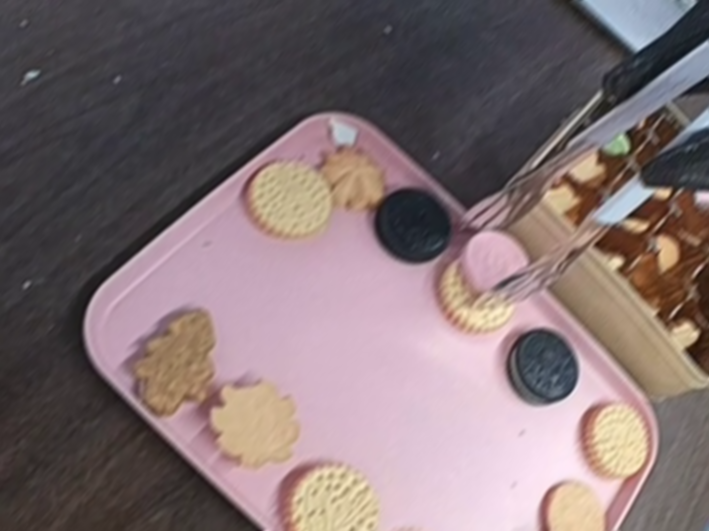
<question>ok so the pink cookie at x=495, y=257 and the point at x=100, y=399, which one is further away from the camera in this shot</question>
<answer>pink cookie at x=495, y=257</answer>
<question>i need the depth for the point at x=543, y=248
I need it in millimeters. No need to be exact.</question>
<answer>382</answer>
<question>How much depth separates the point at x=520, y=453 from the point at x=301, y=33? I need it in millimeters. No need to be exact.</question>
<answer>79</answer>
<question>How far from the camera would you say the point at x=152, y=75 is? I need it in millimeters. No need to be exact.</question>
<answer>383</answer>
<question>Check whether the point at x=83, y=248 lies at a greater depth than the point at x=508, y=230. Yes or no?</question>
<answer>No.</answer>
